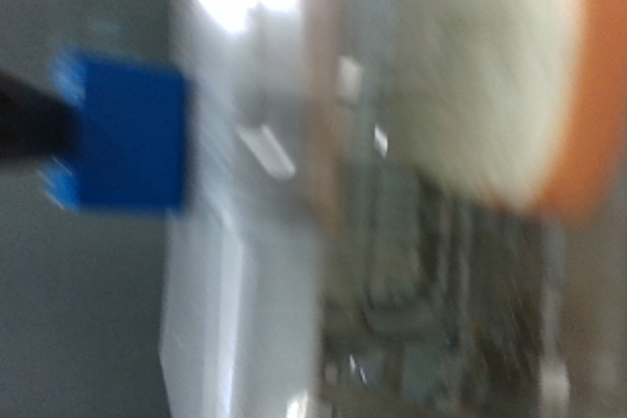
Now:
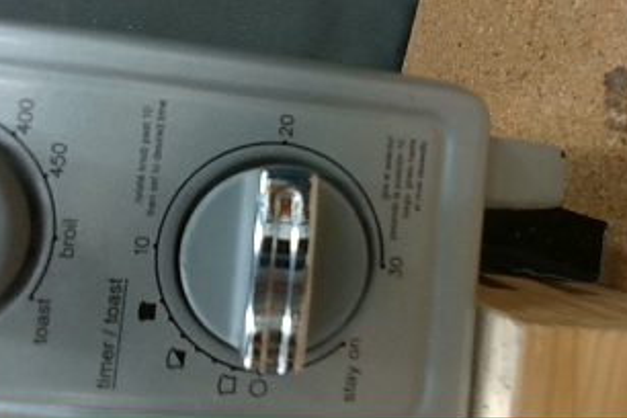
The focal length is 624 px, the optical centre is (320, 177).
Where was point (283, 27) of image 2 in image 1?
out of view
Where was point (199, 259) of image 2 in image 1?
out of view
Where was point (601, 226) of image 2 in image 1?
out of view
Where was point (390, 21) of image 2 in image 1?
out of view
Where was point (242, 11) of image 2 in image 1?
out of view
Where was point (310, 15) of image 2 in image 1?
out of view
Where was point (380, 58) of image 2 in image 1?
out of view
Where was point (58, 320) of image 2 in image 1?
out of view
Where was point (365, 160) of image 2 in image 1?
out of view
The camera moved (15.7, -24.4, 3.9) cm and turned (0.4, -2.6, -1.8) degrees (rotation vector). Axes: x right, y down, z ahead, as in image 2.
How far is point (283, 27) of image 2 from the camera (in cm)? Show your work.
Match in image 1: out of view, so can't triangulate
Estimated depth ≈ 39.4 cm
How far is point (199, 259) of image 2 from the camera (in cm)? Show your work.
Match in image 1: out of view, so can't triangulate
Estimated depth ≈ 11.5 cm
